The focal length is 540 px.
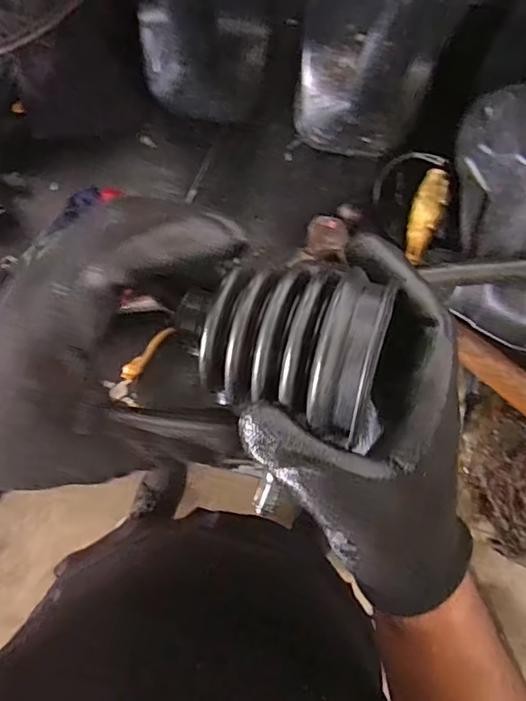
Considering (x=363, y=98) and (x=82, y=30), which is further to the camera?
(x=82, y=30)

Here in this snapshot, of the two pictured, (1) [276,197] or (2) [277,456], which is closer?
(2) [277,456]

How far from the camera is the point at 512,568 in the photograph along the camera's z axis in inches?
56.75

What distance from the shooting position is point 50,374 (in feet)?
0.672

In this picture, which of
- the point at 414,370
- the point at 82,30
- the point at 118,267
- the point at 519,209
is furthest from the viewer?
the point at 82,30

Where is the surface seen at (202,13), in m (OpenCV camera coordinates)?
(-0.045, -0.254, 0.407)

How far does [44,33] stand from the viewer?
46.7cm

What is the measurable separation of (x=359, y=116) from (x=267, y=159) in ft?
0.403

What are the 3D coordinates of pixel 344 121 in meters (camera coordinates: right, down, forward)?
(0.075, -0.212, 0.501)

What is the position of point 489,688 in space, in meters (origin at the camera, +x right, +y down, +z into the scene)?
(0.110, 0.164, 0.263)

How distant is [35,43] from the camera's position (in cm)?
46.8

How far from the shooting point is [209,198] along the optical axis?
22.54 inches

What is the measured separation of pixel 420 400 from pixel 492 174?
36.6 cm

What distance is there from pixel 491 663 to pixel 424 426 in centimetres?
13.4

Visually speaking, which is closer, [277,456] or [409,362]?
[277,456]

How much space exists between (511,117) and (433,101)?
0.091 meters

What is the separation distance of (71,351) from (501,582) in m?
1.545

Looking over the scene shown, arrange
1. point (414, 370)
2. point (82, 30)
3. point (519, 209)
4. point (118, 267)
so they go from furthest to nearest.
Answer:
point (82, 30) > point (519, 209) > point (414, 370) > point (118, 267)

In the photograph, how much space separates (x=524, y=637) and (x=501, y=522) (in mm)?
1215

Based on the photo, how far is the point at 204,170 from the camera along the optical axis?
0.569 m

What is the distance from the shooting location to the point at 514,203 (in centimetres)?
46.0

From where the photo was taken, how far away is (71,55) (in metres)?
0.525

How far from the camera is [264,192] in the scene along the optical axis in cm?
58.2
